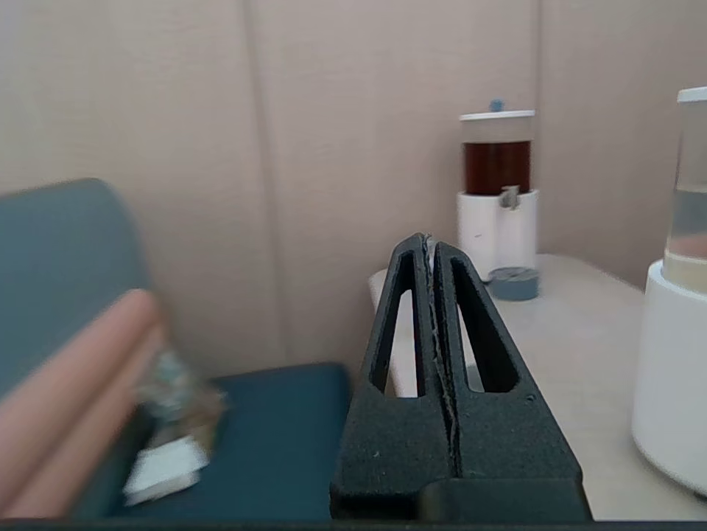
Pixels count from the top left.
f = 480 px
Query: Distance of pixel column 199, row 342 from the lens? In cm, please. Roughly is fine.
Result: The camera is 159 cm from pixel column 199, row 342.
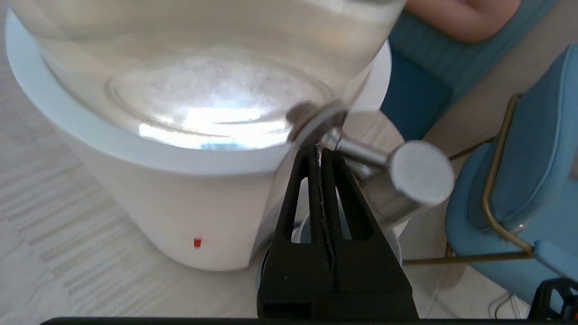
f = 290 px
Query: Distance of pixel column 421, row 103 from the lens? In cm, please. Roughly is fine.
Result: The camera is 101 cm from pixel column 421, row 103.
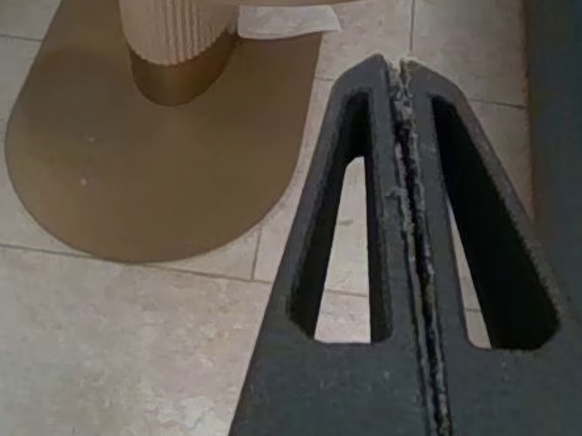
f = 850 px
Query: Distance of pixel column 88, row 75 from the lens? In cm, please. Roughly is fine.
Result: The camera is 115 cm from pixel column 88, row 75.
